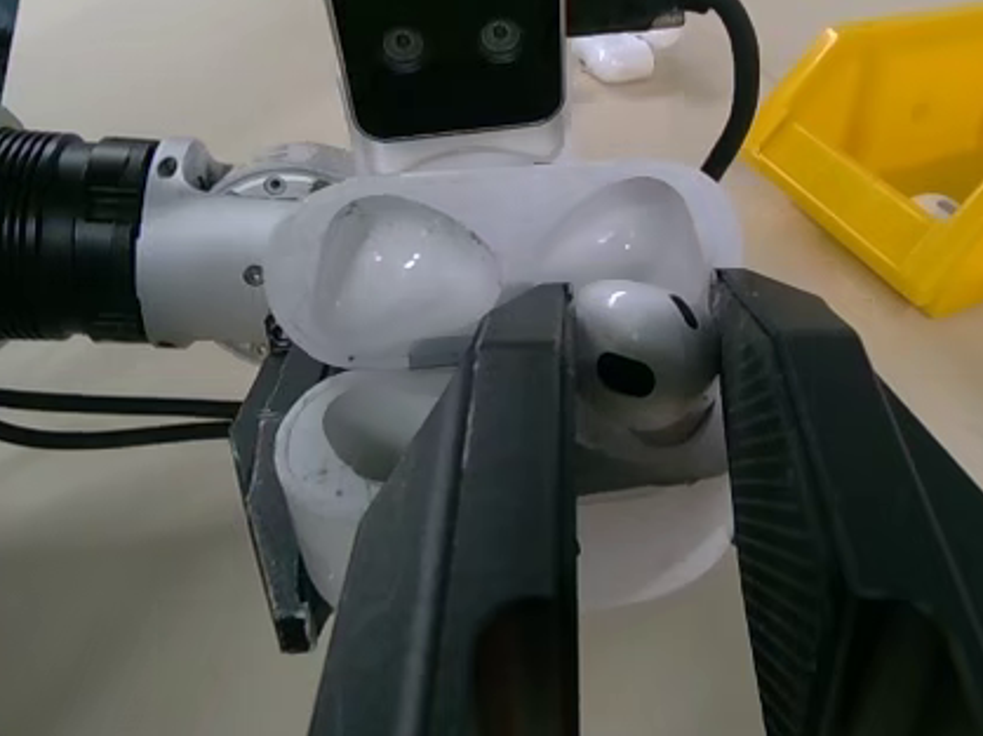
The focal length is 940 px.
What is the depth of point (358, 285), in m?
0.11
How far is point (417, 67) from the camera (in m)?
0.18
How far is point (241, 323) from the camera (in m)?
0.24
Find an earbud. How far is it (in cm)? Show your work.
Location: (647, 353)
Edge pixels: (645, 285), (645, 433)
Size in the image = 433 - 285 = 148 px
Physical size ~ 1.6 cm
Distance = focal length * physical size / size in the image = 940 * 1.6 / 148 = 10.2 cm
